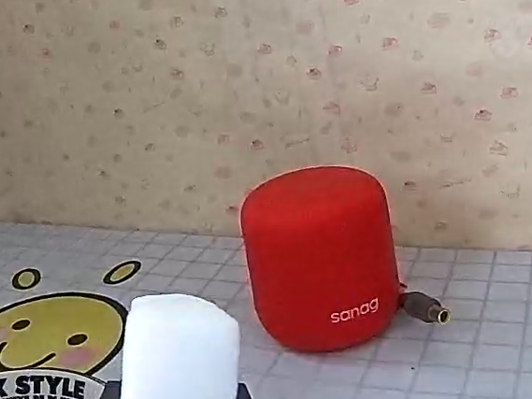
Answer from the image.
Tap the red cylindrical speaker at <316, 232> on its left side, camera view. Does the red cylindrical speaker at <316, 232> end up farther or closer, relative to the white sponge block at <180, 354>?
farther
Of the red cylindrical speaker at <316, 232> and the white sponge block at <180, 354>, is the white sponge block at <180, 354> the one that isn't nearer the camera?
no
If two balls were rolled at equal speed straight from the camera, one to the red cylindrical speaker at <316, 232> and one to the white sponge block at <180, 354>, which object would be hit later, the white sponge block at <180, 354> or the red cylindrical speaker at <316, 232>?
the red cylindrical speaker
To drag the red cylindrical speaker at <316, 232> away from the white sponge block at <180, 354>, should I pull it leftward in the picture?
no
